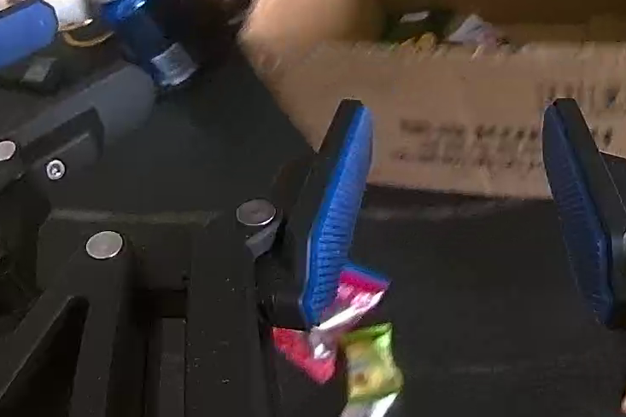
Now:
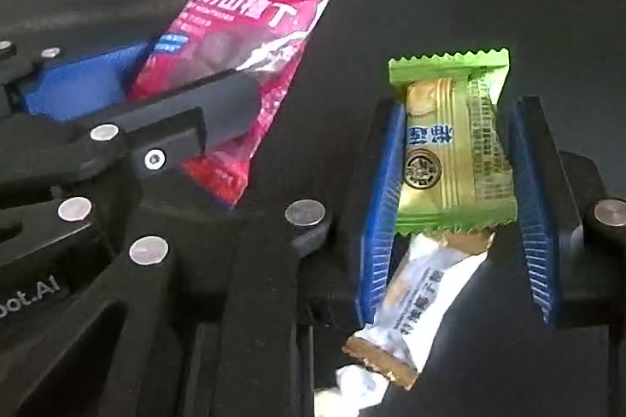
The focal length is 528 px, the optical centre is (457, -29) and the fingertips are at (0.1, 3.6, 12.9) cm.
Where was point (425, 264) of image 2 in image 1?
[360, 400]
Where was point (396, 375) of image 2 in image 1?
out of view
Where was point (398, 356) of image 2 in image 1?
out of view
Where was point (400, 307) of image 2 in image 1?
out of view
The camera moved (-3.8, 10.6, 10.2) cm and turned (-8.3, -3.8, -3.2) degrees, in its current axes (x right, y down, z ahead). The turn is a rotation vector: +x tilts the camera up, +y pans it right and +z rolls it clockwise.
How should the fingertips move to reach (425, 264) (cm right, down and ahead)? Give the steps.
In image 1: (360, 400)
Lens distortion: too large to triangulate
Depth by eye ~ 14.7 cm
Right of the camera ~ -1.0 cm
Down from the camera ~ 9.2 cm
From the fingertips = (right, down, depth) - fingertips = (-1.0, 9.2, 14.7) - (0.1, 3.6, 12.9) = (-1.1, 5.6, 1.8) cm
If I closed now, would that point be between the fingertips? no
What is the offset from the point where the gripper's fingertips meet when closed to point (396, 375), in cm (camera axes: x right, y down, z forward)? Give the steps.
In image 1: out of view, so can't triangulate
Depth by eye ~ 12.8 cm
Right of the camera ~ -1.9 cm
Down from the camera ~ 12.6 cm
From the fingertips = (right, down, depth) - fingertips = (-1.9, 12.6, 12.8) - (0.1, 3.6, 12.9) = (-2.0, 9.0, -0.1) cm
If I closed now, would that point be between the fingertips? no
